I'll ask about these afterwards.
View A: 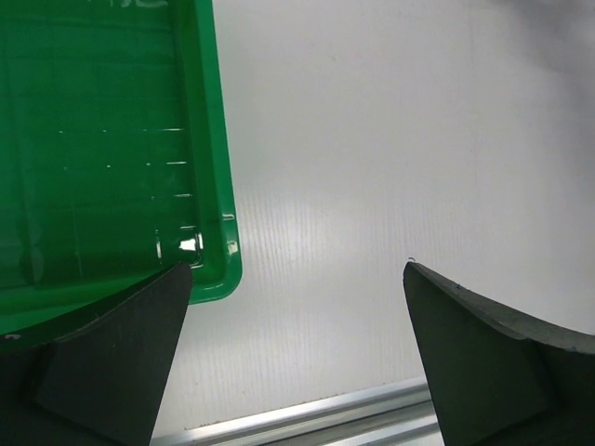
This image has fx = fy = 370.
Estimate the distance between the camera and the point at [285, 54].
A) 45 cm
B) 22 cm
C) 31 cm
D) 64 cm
C
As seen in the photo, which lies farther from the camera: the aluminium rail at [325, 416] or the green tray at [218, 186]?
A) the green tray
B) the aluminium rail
B
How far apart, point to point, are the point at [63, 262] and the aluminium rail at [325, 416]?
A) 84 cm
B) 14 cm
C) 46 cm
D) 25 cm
D
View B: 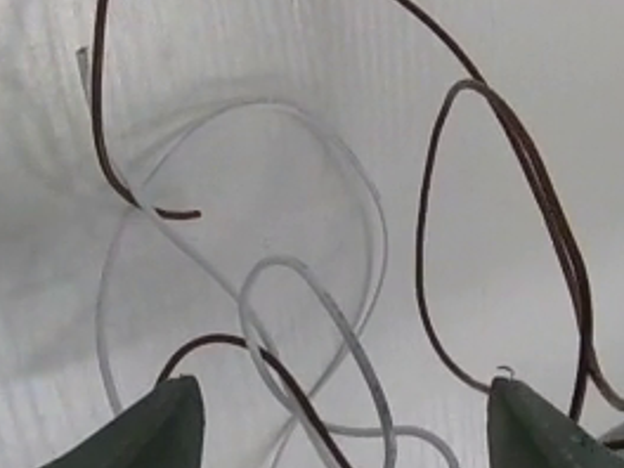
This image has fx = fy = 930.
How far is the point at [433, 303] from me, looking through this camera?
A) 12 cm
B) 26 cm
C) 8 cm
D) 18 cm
B
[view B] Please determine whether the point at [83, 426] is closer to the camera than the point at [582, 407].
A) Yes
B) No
A
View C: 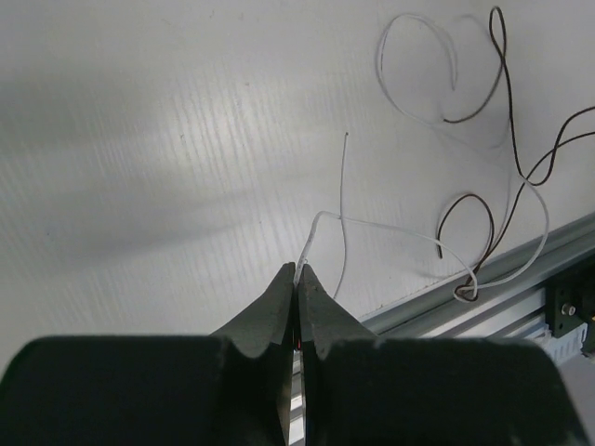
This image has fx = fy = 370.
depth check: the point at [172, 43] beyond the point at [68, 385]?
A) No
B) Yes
B
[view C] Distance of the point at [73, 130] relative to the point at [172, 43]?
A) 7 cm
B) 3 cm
A
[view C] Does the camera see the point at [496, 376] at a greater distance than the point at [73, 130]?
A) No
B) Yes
A
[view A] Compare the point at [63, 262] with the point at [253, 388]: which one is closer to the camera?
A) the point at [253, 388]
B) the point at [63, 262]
B
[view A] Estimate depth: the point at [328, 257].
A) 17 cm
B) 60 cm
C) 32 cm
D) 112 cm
C
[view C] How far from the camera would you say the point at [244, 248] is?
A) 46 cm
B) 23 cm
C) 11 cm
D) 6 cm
B
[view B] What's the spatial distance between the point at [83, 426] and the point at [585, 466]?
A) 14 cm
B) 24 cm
A
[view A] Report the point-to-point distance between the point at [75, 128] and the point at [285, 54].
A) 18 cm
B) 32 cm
A
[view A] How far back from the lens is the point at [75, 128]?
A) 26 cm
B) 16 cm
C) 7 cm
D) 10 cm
A
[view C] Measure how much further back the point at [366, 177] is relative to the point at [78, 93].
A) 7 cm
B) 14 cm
A
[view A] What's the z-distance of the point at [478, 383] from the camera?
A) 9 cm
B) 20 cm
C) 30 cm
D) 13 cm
A
